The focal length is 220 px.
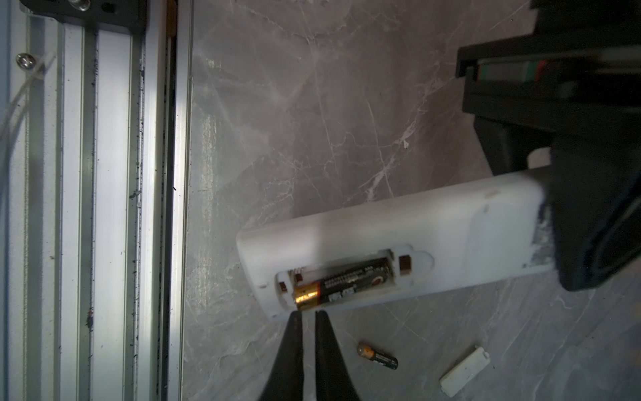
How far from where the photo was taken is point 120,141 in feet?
0.557

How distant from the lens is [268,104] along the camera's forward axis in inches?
7.56

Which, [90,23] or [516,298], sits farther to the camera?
[516,298]

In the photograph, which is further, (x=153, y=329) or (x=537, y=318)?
(x=537, y=318)

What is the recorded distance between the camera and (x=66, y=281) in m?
0.164

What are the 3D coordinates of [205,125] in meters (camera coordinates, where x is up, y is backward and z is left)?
(0.052, -0.181, 0.086)

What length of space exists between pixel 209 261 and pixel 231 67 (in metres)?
0.150

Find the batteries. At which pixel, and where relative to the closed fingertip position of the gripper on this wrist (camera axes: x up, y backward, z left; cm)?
(346,281), offset (1.3, -0.9, -1.6)

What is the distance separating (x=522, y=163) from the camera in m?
0.100

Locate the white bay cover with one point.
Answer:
(464, 370)

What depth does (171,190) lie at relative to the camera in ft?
0.599

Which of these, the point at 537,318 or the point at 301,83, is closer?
the point at 301,83

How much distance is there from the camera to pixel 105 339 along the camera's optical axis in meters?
0.172

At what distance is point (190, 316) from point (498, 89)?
0.784ft

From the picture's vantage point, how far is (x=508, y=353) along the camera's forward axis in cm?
27.0

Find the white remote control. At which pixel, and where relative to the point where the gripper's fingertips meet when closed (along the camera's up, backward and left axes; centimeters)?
(399, 223), offset (3.9, 0.4, -3.6)

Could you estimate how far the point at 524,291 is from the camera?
27.2 cm

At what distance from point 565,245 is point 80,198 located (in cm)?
28.3

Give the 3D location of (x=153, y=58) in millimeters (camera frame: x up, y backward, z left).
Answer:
(97, -172, 122)

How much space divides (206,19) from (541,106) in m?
0.217

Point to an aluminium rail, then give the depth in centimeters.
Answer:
[114, 208], 17.0 centimeters
